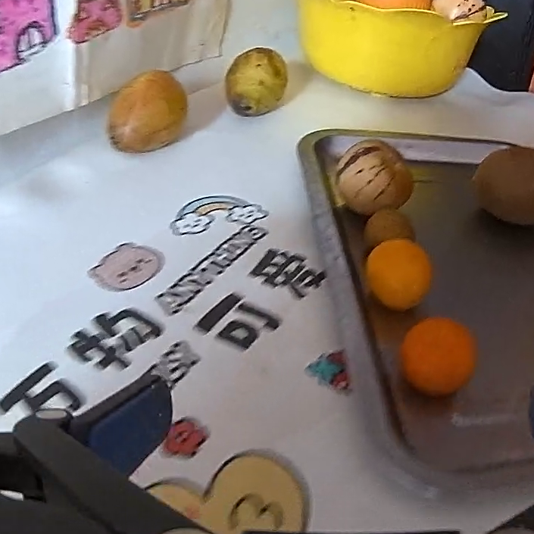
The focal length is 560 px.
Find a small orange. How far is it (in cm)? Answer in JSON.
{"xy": [439, 349], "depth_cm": 23.6}
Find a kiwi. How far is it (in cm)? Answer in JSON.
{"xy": [519, 182], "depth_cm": 35.6}
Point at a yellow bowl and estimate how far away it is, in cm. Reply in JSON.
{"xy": [384, 52], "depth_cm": 48.0}
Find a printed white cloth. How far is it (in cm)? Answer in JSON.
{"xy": [60, 270], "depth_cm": 26.6}
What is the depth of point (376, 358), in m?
0.245
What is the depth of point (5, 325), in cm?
22.8
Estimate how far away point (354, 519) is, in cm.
18.7
